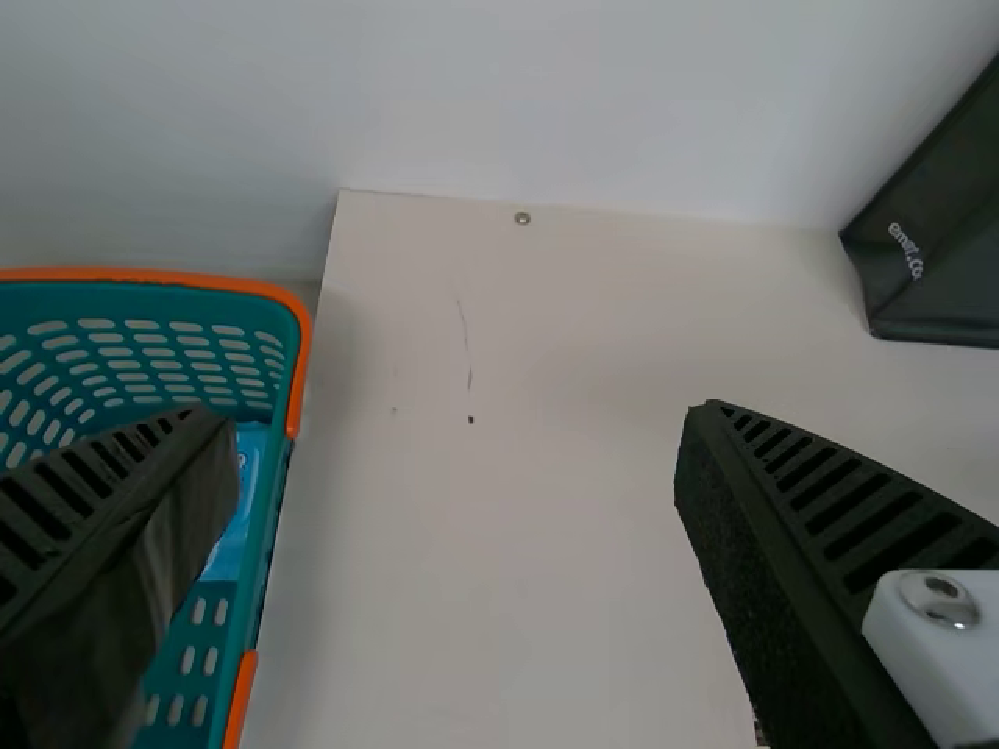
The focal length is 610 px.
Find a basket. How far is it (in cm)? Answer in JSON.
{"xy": [105, 347], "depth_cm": 50.1}
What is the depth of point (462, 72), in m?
0.46
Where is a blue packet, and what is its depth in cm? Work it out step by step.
Pixel: (252, 436)
Edge pixels: (218, 579), (257, 423)
Apparent size = √((257 - 218)² + (579 - 423)²) = 161 px
Physical size ≈ 13.3 cm
Depth = focal length × physical size / apparent size = 610 × 13.3 / 161 = 50.4 cm
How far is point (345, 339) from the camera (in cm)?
48.5
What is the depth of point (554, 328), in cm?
50.9
